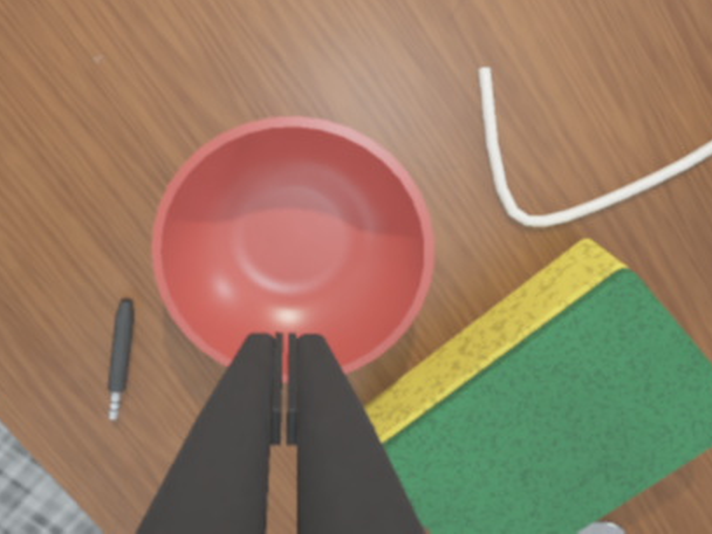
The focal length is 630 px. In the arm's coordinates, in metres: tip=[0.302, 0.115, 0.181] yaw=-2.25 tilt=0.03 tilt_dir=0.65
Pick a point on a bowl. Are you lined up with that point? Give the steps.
Bowl: pixel (294, 241)
Going straight down, the gripper lands at: (294, 234)
Offset right in the picture ≈ 0.000 m
Offset up in the picture ≈ -0.002 m
Picture right, in the arm's axes = (cos(yaw), sin(yaw)) = (cos(-2.25), sin(-2.25)) = (-0.628, -0.778)
Picture up, in the arm's axes = (-sin(yaw), cos(yaw)) = (0.778, -0.628)
Move = offset right × picture right + offset up × picture up = 0.000 × (-0.628, -0.778) + (-0.002) × (0.778, -0.628) = (-0.002, 0.001) m
Goal = tip + move = (0.302, 0.115) + (-0.002, 0.001) = (0.300, 0.116) m
Length of the move = √((-0.002)² + 0.001²) = 0.002 m
Lined up (within 0.02 m)? 0.002 < 0.02, so yes
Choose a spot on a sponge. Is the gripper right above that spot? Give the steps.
Sponge: pixel (554, 405)
Going straight down, the gripper lands at: (294, 234)
Offset right in the picture ≈ 0.088 m
Offset up in the picture ≈ -0.047 m
Picture right, in the arm's axes = (cos(yaw), sin(yaw)) = (cos(-2.25), sin(-2.25)) = (-0.628, -0.778)
Picture up, in the arm's axes = (-sin(yaw), cos(yaw)) = (0.778, -0.628)
Move = offset right × picture right + offset up × picture up = 0.088 × (-0.628, -0.778) + (-0.047) × (0.778, -0.628) = (-0.092, -0.039) m
Goal = tip + move = (0.302, 0.115) + (-0.092, -0.039) = (0.210, 0.076) m
Length of the move = √((-0.092)² + (-0.039)²) = 0.100 m
Lined up (within 0.02 m)? 0.100 ≥ 0.02, so no
